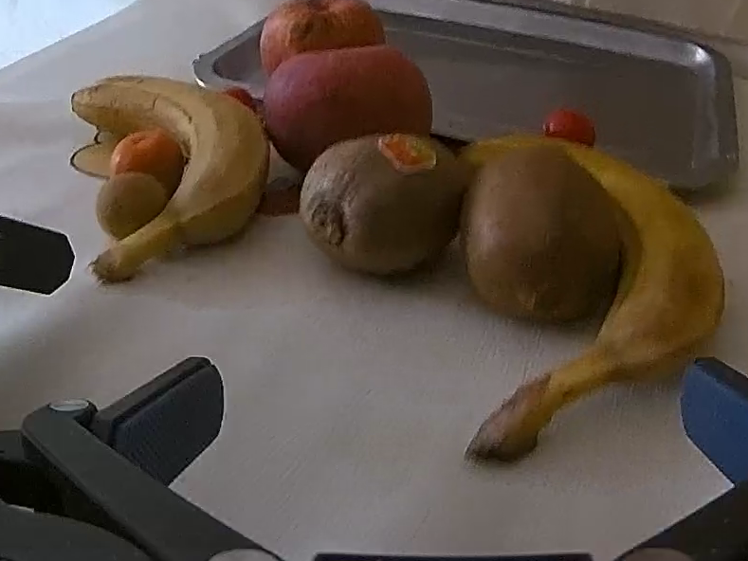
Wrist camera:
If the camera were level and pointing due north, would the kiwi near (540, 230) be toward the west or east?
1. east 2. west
1

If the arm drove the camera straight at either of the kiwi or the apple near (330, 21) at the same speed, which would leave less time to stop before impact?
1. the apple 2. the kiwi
2

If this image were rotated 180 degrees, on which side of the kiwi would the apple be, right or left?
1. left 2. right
2

